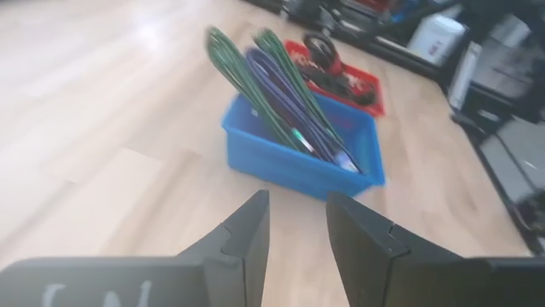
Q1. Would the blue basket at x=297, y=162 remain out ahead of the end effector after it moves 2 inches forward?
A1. Yes

